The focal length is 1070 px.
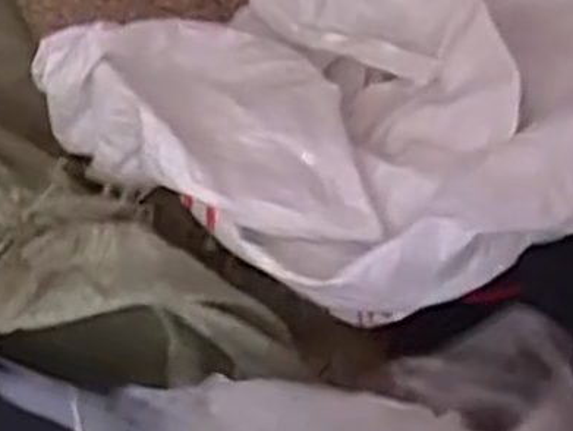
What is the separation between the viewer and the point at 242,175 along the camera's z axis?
74.3 centimetres

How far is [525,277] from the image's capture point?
81.3cm

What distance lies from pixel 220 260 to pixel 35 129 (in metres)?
0.182

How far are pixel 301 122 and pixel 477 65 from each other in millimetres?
127

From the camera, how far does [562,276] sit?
0.825m

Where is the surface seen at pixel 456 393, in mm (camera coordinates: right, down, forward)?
(101, 107, 682)

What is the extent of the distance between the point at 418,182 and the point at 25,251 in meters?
0.273

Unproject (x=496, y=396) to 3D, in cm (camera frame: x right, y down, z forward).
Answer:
(12.3, 10.7, 67.3)

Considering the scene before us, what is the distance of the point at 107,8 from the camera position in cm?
102.0

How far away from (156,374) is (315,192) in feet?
0.648

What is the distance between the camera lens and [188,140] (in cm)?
74.1

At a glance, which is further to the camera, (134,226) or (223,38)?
(223,38)

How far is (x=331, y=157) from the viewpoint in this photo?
76.9 centimetres

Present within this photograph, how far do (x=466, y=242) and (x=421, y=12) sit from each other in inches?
6.82

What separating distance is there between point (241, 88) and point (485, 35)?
175mm

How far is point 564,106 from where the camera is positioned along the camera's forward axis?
0.740m

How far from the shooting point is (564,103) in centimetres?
74.2

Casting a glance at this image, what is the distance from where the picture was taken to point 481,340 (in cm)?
71.1

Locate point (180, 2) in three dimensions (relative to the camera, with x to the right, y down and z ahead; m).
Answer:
(-0.104, -0.212, 1.046)
